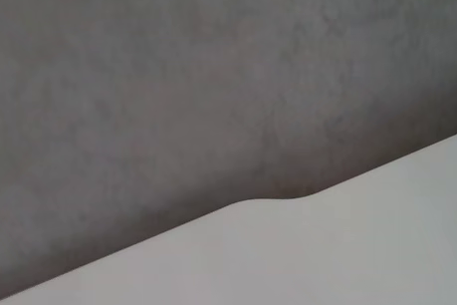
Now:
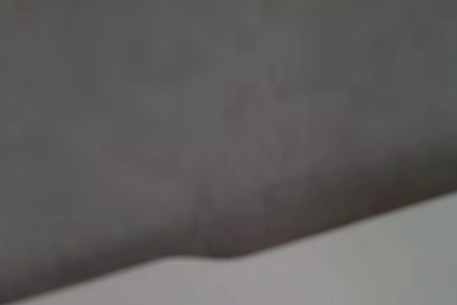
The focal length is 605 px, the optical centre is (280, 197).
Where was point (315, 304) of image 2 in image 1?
[385, 237]
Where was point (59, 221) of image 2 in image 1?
[135, 178]
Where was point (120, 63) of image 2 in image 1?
[173, 23]
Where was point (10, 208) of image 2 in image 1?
[90, 172]
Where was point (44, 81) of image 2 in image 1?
[103, 51]
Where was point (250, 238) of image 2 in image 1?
[315, 172]
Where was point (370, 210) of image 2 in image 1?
[433, 130]
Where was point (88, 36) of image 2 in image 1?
[138, 1]
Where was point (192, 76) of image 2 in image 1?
[243, 25]
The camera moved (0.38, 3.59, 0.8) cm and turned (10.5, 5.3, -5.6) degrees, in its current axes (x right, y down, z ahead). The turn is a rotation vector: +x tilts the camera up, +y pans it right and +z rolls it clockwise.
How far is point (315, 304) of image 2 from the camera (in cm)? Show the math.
Same point in image 1: (385, 237)
Lens distortion: small
Without the rotation = (385, 237) rotated by (-10.5, -5.3, 5.6) degrees = (320, 357)
Disparity in y = 357 - 304 = 53 px
Pixels from centre = 357 - 197 = 160 px
Depth = (focal length * move down - pixels from centre * move ahead) / disparity = (605 * 3.59 - 160 * 0.8) / 53 = (2171.95 - 128) / 53 = 2043.95 / 53 = 38.6 cm
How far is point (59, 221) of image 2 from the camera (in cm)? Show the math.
Same point in image 1: (135, 178)
Lens distortion: small
Without the rotation = (135, 178) rotated by (-10.5, -5.3, 5.6) degrees = (70, 273)
Disparity in y = 273 - 221 = 52 px
Pixels from centre = 273 - 197 = 76 px
Depth = (focal length * move down - pixels from centre * move ahead) / disparity = (605 * 3.59 - 76 * 0.8) / 52 = (2171.95 - 60.8) / 52 = 2111.15 / 52 = 40.6 cm
